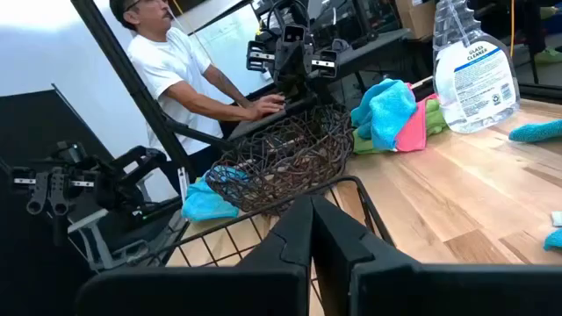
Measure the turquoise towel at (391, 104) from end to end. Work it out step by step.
Physical size ≈ 12.8 cm
Opposite edges: (366, 139), (405, 85)
Size in pixels = √((405 − 366)² + (139 − 85)²) = 67 px
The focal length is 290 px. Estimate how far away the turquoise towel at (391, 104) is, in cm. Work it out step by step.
Depth = focal length × physical size ÷ size in pixels = 290 × 12.8 ÷ 67 = 55.4 cm
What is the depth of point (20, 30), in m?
2.33
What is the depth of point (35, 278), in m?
1.70
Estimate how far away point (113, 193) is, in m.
0.83
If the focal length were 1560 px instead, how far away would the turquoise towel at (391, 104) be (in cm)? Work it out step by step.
Depth = focal length × physical size ÷ size in pixels = 1560 × 12.8 ÷ 67 = 298.0 cm
